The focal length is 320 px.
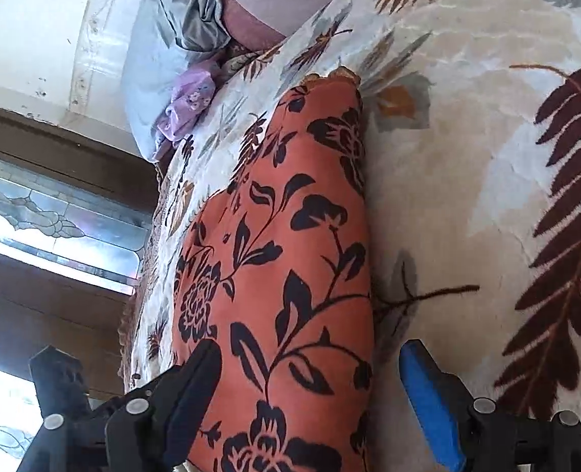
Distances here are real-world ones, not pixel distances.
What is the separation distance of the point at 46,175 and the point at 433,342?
4.588 feet

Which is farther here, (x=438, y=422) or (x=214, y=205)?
(x=214, y=205)

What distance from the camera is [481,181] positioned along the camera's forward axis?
0.438ft

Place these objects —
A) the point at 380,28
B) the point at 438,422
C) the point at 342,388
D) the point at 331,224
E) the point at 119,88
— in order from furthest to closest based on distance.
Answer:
1. the point at 119,88
2. the point at 380,28
3. the point at 331,224
4. the point at 342,388
5. the point at 438,422

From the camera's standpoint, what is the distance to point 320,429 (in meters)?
0.106

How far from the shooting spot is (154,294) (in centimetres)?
60.2

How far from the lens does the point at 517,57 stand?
0.129 meters

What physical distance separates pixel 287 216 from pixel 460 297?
0.094 metres

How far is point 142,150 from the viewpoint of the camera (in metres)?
0.935

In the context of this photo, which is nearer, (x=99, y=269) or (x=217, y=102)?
(x=217, y=102)

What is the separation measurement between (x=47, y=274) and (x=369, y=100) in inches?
46.46

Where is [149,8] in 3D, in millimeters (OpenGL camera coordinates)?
(-388, 619, -622)

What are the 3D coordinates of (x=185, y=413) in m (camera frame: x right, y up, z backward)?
(-0.031, -0.051, -0.077)

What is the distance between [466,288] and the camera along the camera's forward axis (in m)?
0.121

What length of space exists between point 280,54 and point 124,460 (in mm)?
567

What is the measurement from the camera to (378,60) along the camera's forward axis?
241mm

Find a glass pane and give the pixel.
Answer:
(21, 204)

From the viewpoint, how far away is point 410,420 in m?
0.117
